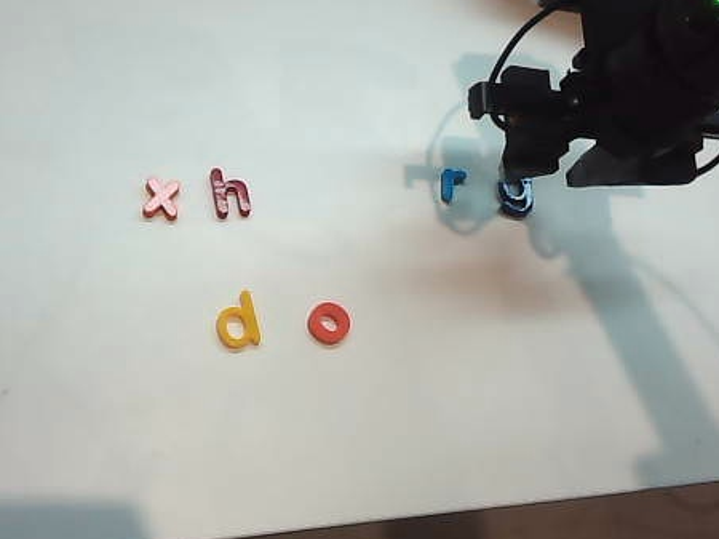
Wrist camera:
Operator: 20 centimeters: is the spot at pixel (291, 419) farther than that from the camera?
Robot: yes
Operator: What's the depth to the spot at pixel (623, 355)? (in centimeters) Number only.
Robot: 48.1
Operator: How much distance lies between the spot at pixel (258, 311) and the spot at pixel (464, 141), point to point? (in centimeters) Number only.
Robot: 19.8
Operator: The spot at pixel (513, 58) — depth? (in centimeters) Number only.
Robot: 55.8
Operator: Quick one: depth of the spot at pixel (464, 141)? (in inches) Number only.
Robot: 20.3
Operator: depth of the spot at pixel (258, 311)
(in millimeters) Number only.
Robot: 424
